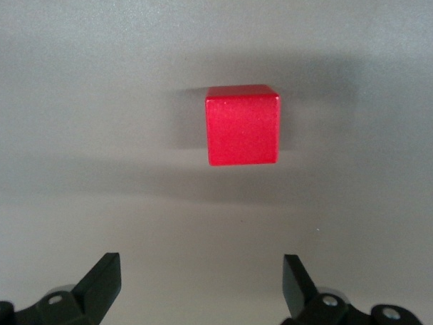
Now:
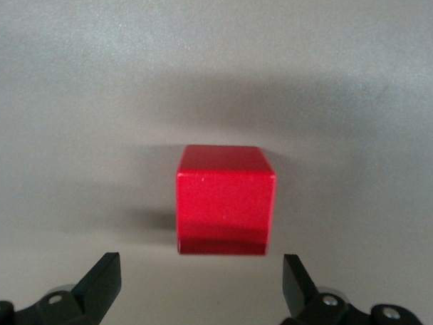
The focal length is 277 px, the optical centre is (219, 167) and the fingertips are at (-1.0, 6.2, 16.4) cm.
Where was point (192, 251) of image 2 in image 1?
[219, 163]
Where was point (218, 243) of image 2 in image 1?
[239, 154]
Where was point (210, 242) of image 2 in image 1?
[233, 153]
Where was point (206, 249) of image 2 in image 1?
[230, 159]
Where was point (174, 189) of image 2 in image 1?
[204, 114]
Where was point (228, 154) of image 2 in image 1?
[243, 89]
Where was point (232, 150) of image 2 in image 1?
[246, 86]
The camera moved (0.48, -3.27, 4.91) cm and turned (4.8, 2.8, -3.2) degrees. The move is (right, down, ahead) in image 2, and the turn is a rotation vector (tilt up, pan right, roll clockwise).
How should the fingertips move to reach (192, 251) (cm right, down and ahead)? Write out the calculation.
In image 1: (219, 163)
Lens distortion: small
Corrected for the turn = (219, 163) rotated by (-4.8, -2.8, 3.2) degrees = (205, 186)
Shift in y = 186 − 251 = -65 px
Pixels from centre = 186 − 167 = 19 px
Depth = (focal length × move down − pixels from centre × move ahead) ÷ shift = (277 × (-3.27) − 19 × 4.91) ÷ (-65) = (-905.79 − 93.29) ÷ (-65) = -999.08 ÷ (-65) = 15.4 cm
Right of the camera = (x − centre x) × depth ÷ focal length = (192 − 219) × 15.4 ÷ 277 = -1.5 cm
Down from the camera = (y − centre y) × depth ÷ focal length = (251 − 167) × 15.4 ÷ 277 = 4.7 cm
From the fingertips = (right, down, depth) − fingertips = (-1.5, 4.7, 15.4) − (-1.0, 6.2, 16.4) = (-0.5, -1.5, -1.0) cm
Between the fingers? maybe
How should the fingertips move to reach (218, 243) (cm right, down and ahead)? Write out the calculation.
In image 1: (239, 154)
Lens distortion: small
Corrected for the turn = (239, 154) rotated by (-4.8, -2.8, 3.2) degrees = (225, 178)
Shift in y = 178 − 243 = -65 px
Pixels from centre = 178 − 167 = 11 px
Depth = (focal length × move down − pixels from centre × move ahead) ÷ shift = (277 × (-3.27) − 11 × 4.91) ÷ (-65) = (-905.79 − 54.01) ÷ (-65) = -959.8 ÷ (-65) = 14.8 cm
Right of the camera = (x − centre x) × depth ÷ focal length = (218 − 219) × 14.8 ÷ 277 = -0.1 cm
Down from the camera = (y − centre y) × depth ÷ focal length = (243 − 167) × 14.8 ÷ 277 = 4.1 cm
From the fingertips = (right, down, depth) − fingertips = (-0.1, 4.1, 14.8) − (-1.0, 6.2, 16.4) = (0.9, -2.1, -1.6) cm
Between the fingers? no
